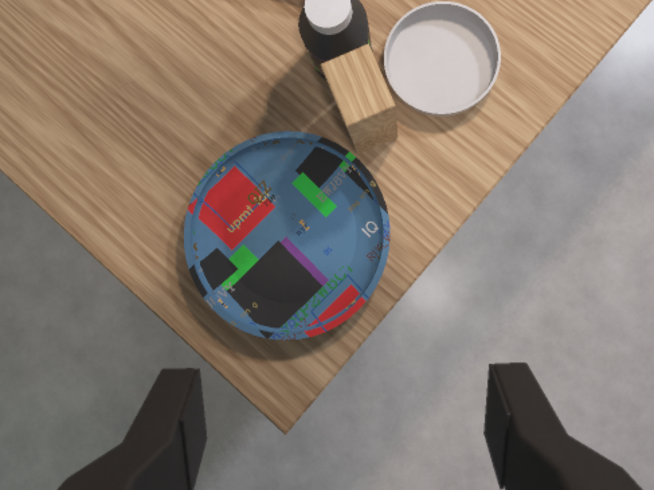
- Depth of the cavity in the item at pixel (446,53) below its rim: 0.015 m
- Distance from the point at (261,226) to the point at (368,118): 0.143 m
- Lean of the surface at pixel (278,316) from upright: 64°
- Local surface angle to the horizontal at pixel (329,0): 0°
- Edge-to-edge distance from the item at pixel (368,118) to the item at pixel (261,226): 0.004 m
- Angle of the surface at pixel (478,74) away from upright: 90°
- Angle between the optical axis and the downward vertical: 7°
